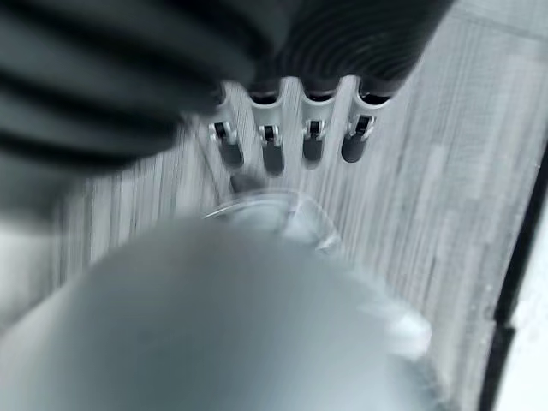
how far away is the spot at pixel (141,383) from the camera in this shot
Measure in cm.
7.3 centimetres
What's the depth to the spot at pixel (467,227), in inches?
22.7 inches
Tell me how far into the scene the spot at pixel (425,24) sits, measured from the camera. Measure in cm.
6.2 centimetres
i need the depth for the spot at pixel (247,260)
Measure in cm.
11.3 centimetres
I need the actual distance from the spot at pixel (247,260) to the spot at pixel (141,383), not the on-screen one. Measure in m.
0.054 metres
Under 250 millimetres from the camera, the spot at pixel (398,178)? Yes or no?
no
